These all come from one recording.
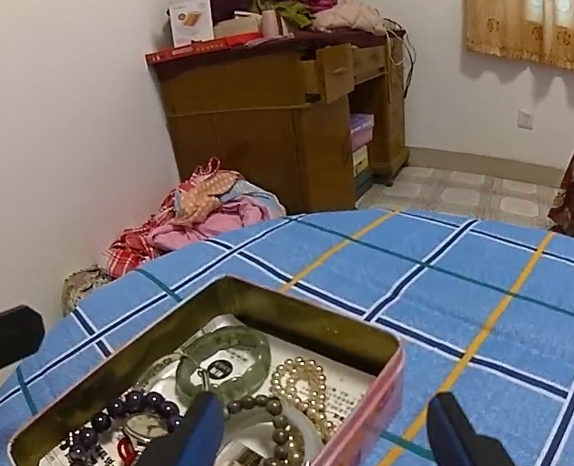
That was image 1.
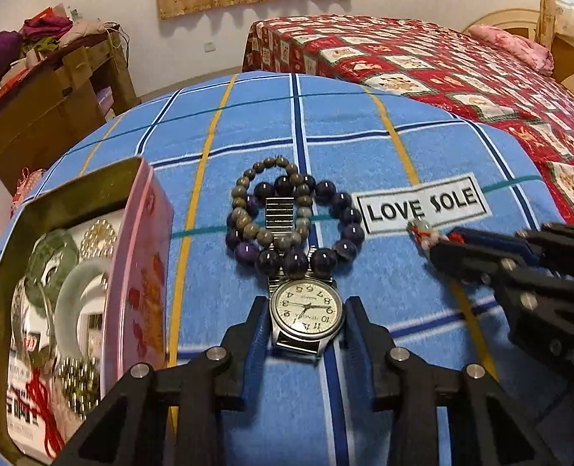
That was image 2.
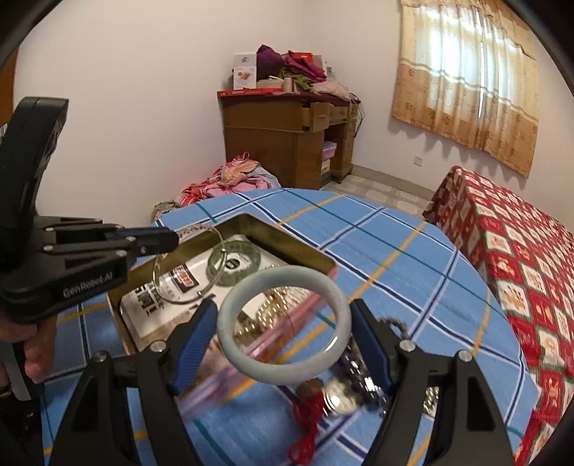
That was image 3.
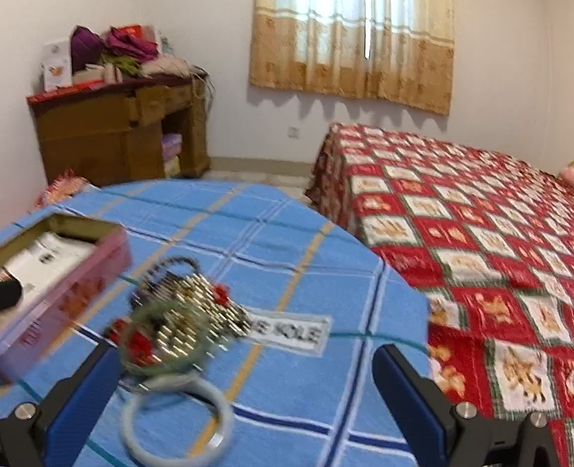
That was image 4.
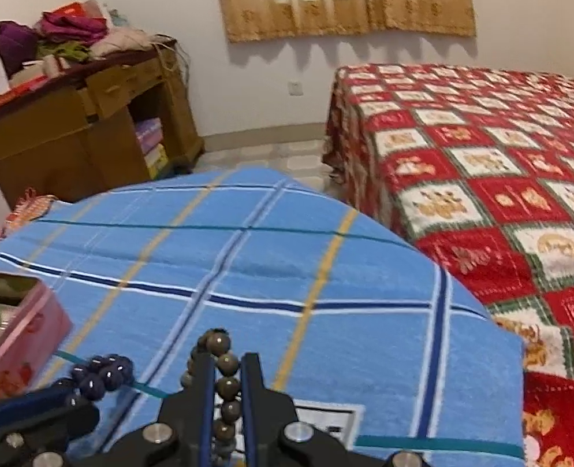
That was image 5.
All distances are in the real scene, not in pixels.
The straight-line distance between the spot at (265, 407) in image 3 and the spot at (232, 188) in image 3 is 113.5 cm.
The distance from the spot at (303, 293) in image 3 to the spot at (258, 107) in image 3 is 119.2 cm.
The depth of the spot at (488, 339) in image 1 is 24.3 cm.
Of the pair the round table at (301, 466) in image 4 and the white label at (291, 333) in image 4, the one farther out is the white label.
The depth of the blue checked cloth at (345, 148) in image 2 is 19.2 cm.
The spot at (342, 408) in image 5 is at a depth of 15.0 cm.
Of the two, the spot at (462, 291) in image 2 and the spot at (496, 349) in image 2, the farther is the spot at (462, 291) in image 2.
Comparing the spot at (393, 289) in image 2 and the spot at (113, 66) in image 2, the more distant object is the spot at (113, 66) in image 2.
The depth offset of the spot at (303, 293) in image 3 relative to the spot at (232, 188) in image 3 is -93.0 cm.
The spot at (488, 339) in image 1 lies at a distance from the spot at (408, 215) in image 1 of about 18.8 cm.
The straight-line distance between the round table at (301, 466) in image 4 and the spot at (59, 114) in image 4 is 153.7 cm.
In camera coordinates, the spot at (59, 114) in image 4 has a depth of 103.1 cm.
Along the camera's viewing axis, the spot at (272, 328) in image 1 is 27.9 cm out.
